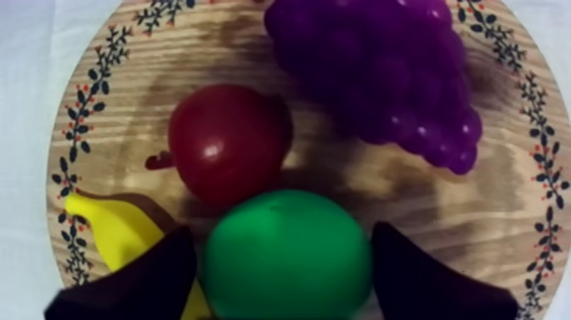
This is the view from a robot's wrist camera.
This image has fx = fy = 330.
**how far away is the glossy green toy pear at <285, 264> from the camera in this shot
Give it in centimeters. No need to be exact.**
10 centimeters

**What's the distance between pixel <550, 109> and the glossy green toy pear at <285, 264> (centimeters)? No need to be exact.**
16 centimeters

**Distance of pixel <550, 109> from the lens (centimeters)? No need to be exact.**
14 centimeters

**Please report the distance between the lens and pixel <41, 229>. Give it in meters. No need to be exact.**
0.16 meters

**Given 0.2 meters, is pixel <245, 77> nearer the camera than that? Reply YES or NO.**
YES

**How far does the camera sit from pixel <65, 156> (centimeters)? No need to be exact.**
15 centimeters

